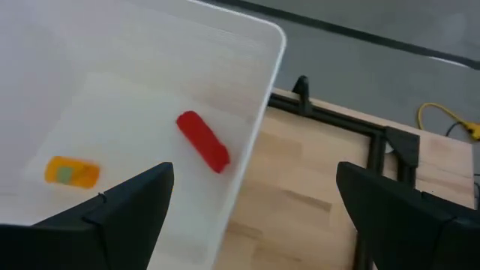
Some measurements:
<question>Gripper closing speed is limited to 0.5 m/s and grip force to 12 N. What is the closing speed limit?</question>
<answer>The closing speed limit is 0.5 m/s.</answer>
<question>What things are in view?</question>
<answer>White bin, red object, orange object, black gripper fingers, black frame, wooden surface, yellow cable</answer>
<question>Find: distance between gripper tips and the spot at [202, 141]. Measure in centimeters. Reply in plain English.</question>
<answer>roughly 29.5 centimeters</answer>
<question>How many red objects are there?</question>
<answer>There is one red object.</answer>
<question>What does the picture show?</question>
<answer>A black two-fingered gripper is above a wooden surface and a white bin holding a red object and an orange one.</answer>
